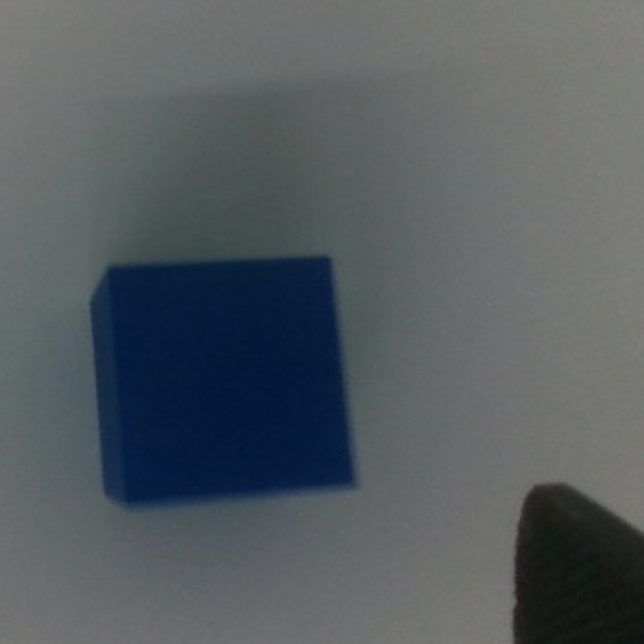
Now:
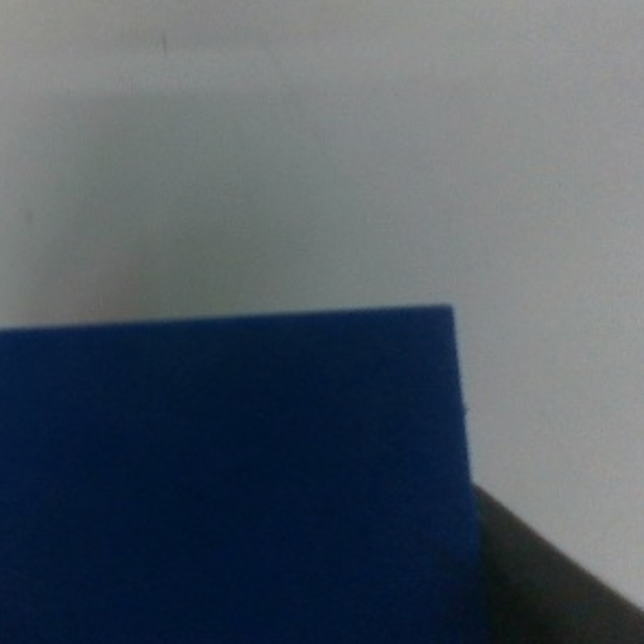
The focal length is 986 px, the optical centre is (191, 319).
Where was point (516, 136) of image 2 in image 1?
out of view
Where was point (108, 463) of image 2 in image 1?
moved
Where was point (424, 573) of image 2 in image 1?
moved
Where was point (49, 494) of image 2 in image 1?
moved
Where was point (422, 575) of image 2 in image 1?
moved
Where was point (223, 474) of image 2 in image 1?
moved
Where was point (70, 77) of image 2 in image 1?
out of view
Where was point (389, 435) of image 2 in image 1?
on the gripper
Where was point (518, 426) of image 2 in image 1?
out of view
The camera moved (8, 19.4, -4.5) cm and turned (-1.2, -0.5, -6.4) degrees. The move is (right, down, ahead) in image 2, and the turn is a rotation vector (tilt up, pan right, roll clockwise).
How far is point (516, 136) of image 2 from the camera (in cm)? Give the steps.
Match in image 1: out of view, so can't triangulate
Depth ≈ 31.0 cm
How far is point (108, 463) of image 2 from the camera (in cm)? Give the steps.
Match in image 1: it moved, so can't triangulate
Depth ≈ 9.7 cm
